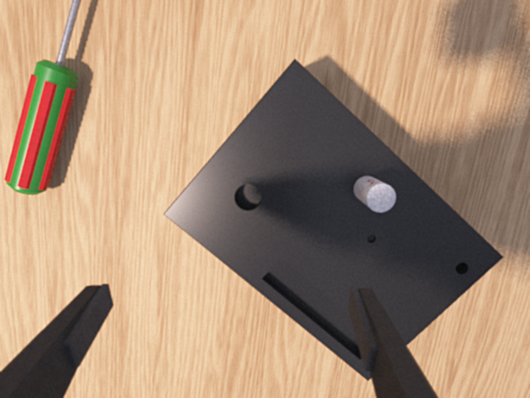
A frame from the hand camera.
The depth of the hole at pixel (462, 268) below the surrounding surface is 7 millimeters.
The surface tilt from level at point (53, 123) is 53°.
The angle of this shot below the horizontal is 78°.
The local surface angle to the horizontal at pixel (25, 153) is 8°.
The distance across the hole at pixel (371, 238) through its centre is 5 millimeters.
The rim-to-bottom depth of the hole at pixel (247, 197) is 9 millimeters.
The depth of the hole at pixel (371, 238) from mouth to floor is 3 millimeters.
